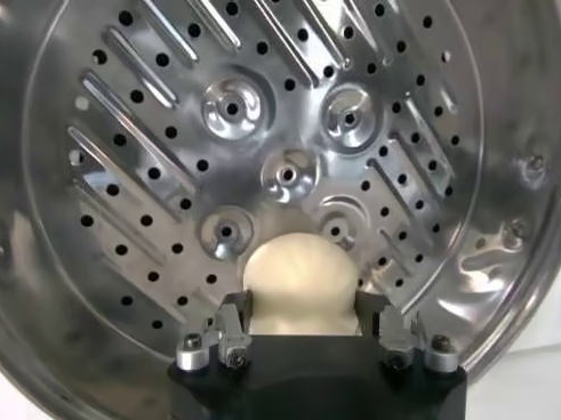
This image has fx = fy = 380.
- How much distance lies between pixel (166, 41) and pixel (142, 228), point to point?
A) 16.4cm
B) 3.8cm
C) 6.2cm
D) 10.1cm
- D
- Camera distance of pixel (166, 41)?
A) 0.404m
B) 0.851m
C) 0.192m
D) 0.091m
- C
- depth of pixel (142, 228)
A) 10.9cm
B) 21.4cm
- B
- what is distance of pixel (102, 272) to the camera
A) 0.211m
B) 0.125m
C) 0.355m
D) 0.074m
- A
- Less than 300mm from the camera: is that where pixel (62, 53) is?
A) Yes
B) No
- A
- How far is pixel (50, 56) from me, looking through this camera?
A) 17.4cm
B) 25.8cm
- A
